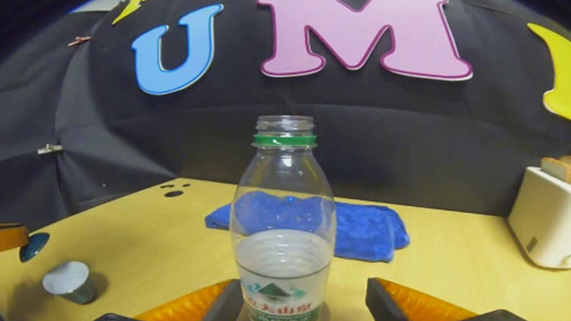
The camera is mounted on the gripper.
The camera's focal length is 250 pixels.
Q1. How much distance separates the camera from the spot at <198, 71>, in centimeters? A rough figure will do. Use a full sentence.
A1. The spot at <198, 71> lies at roughly 59 cm from the camera.

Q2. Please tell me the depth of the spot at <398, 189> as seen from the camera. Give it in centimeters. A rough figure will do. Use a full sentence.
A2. The spot at <398, 189> sits 53 cm from the camera.

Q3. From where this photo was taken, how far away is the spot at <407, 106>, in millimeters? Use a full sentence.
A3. From where the picture was taken, the spot at <407, 106> is about 459 mm away.

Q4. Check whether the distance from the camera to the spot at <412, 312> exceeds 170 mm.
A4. nope

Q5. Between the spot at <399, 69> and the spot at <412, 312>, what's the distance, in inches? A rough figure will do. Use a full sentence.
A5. Measured point to point, the spot at <399, 69> and the spot at <412, 312> are 19 in apart.

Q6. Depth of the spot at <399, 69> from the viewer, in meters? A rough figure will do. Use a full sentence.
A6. The camera is separated from the spot at <399, 69> by 0.44 m.

